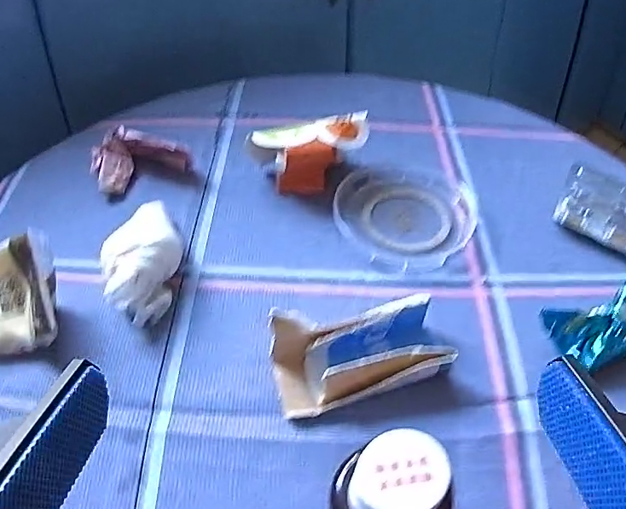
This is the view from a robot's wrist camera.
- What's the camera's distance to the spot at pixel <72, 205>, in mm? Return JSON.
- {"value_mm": 337}
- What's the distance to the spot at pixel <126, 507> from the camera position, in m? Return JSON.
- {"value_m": 0.205}
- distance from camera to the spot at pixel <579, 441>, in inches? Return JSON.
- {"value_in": 3.5}
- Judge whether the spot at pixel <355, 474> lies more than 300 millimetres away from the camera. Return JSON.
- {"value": false}
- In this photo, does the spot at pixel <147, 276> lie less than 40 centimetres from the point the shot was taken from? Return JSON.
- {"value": true}
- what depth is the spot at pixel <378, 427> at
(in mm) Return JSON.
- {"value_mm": 235}
